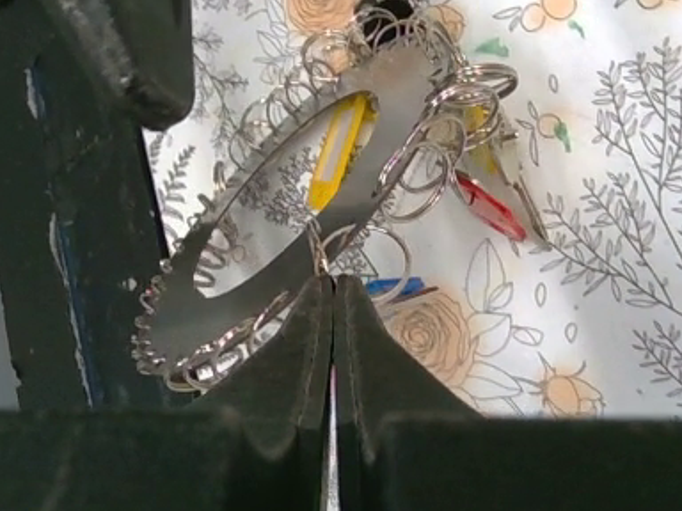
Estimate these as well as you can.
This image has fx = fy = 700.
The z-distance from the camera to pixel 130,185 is 34.0 centimetres.
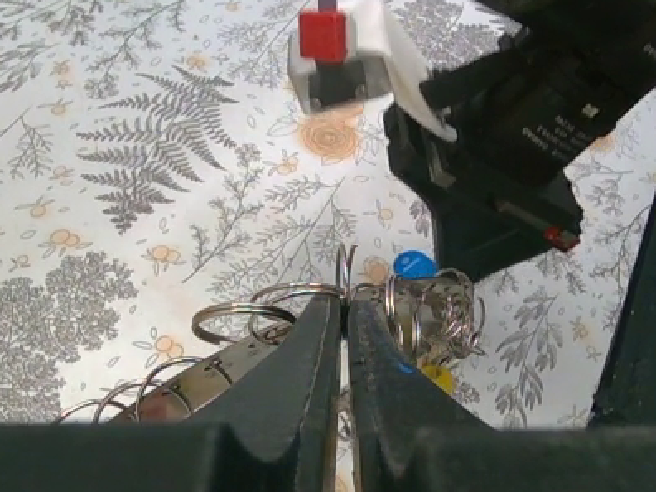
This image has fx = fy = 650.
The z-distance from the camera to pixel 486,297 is 41.5 centimetres.
